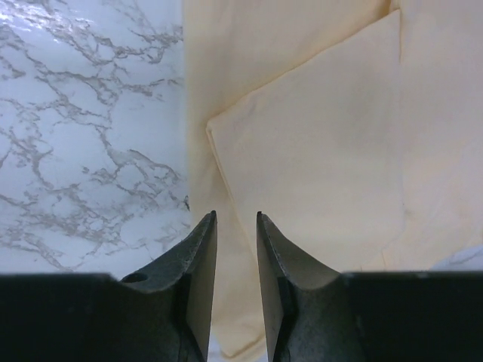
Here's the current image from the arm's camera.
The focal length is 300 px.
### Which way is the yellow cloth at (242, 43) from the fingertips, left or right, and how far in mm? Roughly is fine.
The arm's lateral step to align the jaws with the yellow cloth at (242, 43) is 4mm right.

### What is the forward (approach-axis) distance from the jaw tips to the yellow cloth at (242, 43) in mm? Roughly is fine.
The gripper's remaining advance to be level with the yellow cloth at (242, 43) is 63mm.

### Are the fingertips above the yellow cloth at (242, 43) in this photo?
No.

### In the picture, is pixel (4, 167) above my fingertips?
Yes.

